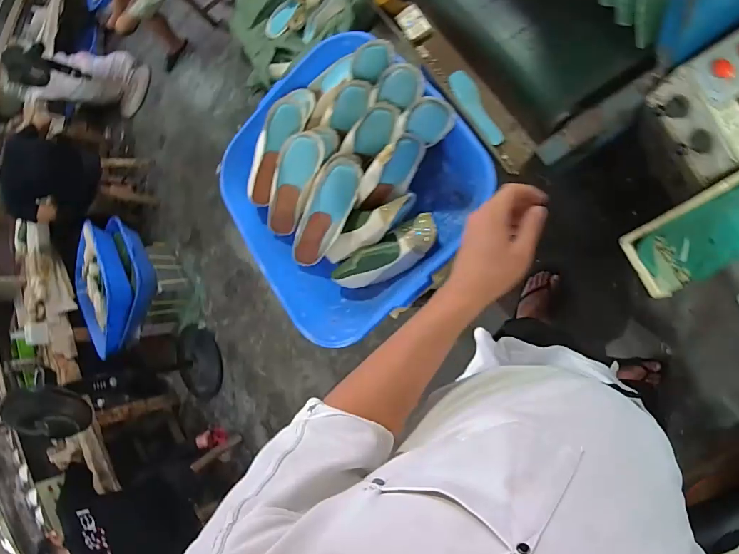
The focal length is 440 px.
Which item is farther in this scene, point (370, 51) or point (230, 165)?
point (230, 165)

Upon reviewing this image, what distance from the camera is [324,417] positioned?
15.54 inches

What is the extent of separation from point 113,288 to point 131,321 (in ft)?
0.572

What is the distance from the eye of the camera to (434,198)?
0.919 meters

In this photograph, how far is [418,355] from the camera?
43.3 centimetres

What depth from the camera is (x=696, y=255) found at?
60.4 cm

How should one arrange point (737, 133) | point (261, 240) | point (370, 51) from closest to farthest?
point (737, 133)
point (370, 51)
point (261, 240)

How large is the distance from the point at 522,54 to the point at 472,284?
57.7cm

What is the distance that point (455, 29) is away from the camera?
0.870 meters

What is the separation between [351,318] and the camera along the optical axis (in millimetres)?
992

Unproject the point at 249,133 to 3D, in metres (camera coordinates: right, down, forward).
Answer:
(-0.299, -0.342, 0.992)

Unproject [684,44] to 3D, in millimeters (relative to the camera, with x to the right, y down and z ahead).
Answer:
(489, -395, 499)

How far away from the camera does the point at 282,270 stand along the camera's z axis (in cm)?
97.8

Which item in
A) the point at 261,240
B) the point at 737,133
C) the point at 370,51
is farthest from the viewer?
the point at 261,240

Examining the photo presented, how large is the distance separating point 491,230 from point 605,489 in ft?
0.938

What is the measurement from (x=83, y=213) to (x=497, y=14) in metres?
2.166

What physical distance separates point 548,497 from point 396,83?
75.9 centimetres

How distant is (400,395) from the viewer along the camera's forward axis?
1.427 feet

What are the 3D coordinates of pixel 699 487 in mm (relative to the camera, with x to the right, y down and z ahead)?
(1021, 681, 976)

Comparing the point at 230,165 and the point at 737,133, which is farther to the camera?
the point at 230,165

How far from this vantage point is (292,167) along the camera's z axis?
901 millimetres

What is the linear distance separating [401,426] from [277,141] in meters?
0.689
